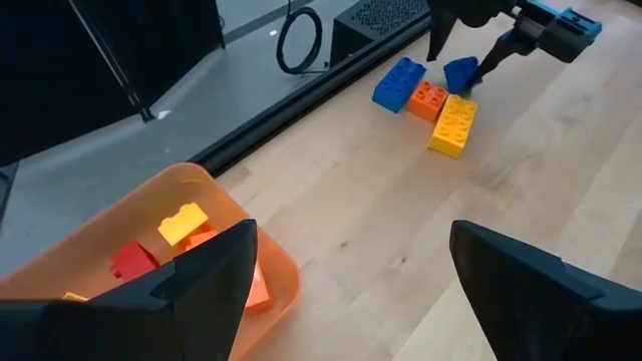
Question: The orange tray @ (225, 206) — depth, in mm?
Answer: 227

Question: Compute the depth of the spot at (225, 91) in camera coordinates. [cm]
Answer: 142.9

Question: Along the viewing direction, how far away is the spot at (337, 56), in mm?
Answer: 945

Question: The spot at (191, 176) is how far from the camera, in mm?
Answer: 231

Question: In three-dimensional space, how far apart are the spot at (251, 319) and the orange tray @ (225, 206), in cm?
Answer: 8.6

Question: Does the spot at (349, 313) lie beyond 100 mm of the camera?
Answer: yes

